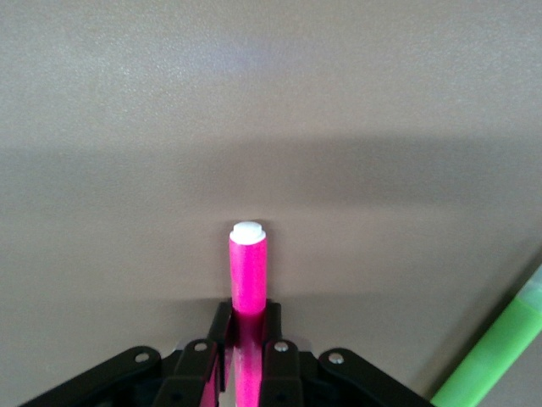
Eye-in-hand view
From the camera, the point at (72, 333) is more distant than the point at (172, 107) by 3 cm.
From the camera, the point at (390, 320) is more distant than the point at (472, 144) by 2 cm.
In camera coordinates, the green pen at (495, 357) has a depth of 15 cm.
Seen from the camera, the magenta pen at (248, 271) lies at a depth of 14 cm.
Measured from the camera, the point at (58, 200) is 15 cm away.
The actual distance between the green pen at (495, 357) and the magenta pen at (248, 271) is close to 13 cm.
